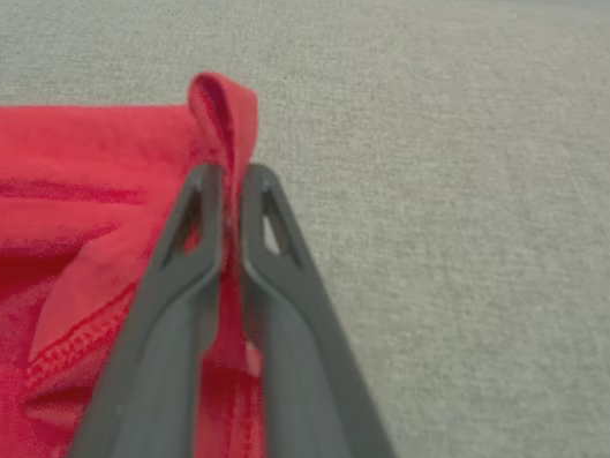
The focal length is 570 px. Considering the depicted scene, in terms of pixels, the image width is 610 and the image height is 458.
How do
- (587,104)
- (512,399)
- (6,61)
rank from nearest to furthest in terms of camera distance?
(512,399) → (6,61) → (587,104)

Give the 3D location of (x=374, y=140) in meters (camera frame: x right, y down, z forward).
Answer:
(0.025, -0.033, 0.207)

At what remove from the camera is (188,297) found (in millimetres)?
75

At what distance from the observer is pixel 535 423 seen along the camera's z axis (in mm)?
148

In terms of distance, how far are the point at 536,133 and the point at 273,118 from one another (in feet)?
0.329

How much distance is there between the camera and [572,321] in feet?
0.550

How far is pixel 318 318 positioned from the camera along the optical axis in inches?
2.89

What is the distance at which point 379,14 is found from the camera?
0.285 metres

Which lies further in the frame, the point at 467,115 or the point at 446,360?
the point at 467,115

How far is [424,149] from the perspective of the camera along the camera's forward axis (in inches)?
8.14

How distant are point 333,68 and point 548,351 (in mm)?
136

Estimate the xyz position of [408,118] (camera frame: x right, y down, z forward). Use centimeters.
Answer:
(4.0, -4.3, 21.8)

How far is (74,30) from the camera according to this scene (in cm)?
24.1

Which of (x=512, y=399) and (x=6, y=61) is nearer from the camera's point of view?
(x=512, y=399)

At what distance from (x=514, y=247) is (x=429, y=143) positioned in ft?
0.162

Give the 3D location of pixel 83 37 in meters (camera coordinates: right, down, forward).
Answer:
(-0.100, -0.086, 0.237)

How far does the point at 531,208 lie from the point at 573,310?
0.124 ft

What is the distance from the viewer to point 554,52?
0.887ft

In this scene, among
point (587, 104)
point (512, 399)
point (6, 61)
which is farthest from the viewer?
point (587, 104)

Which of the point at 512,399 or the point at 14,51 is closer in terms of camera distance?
the point at 512,399

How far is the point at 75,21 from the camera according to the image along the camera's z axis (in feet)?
0.814

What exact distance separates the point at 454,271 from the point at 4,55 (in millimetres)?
197

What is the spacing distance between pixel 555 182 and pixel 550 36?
119 millimetres
